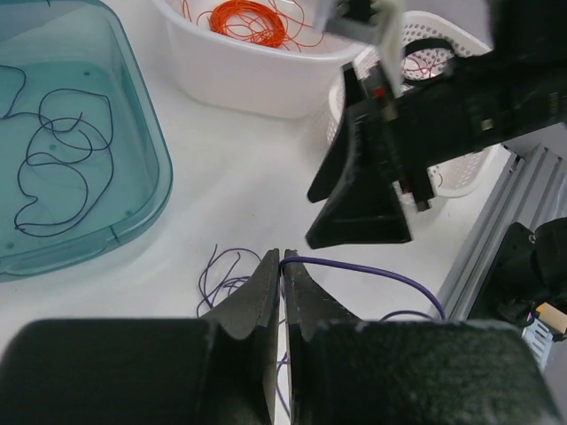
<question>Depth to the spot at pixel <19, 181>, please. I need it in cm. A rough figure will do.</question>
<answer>42</answer>
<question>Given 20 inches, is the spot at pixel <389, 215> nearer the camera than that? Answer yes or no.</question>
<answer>yes</answer>
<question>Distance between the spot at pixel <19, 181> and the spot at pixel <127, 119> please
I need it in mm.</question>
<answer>149</answer>
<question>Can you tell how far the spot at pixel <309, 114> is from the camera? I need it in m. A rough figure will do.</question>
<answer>0.55</answer>
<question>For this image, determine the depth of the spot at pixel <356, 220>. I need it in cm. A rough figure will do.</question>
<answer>25</answer>
